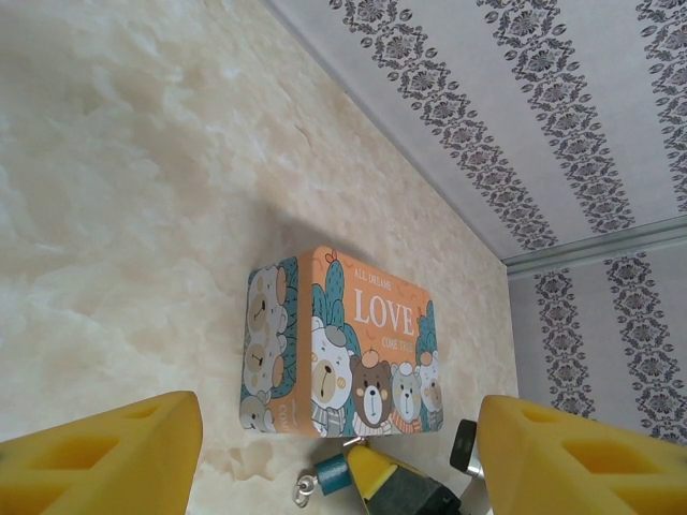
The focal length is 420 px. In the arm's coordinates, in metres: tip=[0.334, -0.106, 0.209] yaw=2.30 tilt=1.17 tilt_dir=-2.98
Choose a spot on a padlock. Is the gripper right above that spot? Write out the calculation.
Padlock: pixel (332, 472)
Spot straight below the gripper: (22, 433)
Error right in the image: about 0.212 m
Error up in the image: about -0.019 m
Image right, in the arm's axes = (cos(yaw), sin(yaw)) = (cos(2.30), sin(2.30)) = (-0.666, 0.746)
Image up, in the arm's axes = (-sin(yaw), cos(yaw)) = (-0.746, -0.666)
Move = error right * image right + error up * image up = 0.212 * (-0.666, 0.746) + (-0.019) * (-0.746, -0.666) = (-0.127, 0.171) m
Target = tip + move = (0.334, -0.106) + (-0.127, 0.171) = (0.207, 0.065) m
Distance to move = sqrt((-0.127)^2 + 0.171^2) = 0.213 m
Lined up (within 0.02 m)? 0.213 >= 0.02, so no
